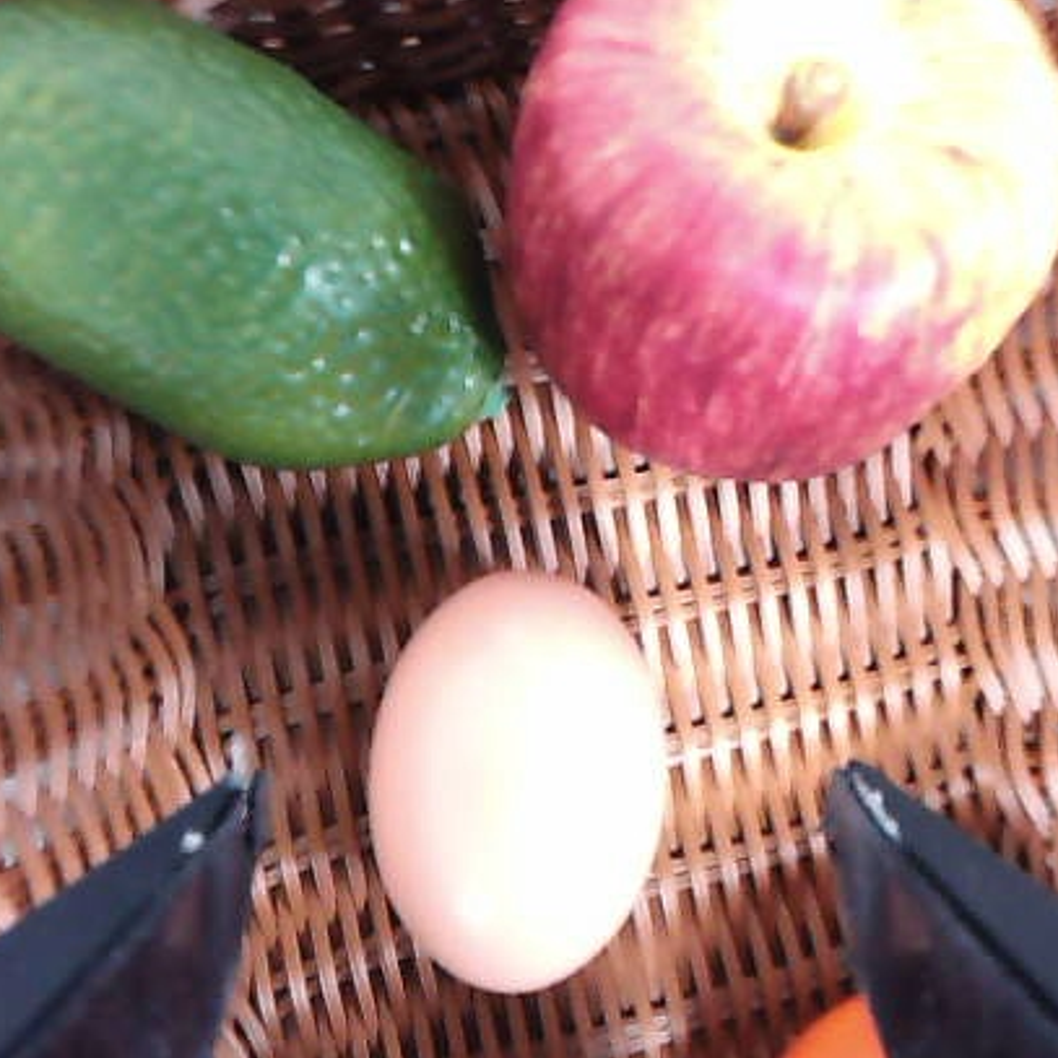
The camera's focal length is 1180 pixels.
**Ignore everything else; how wide is the egg at (516, 752)?**
1.6 in.

**Depth of the green avocado from the viewer?**
5.5 in.

**Given the egg at (516, 752) and the apple, return the one closer to the camera.**
The apple.

**real length of the egg at (516, 752)?**
2.3 in.

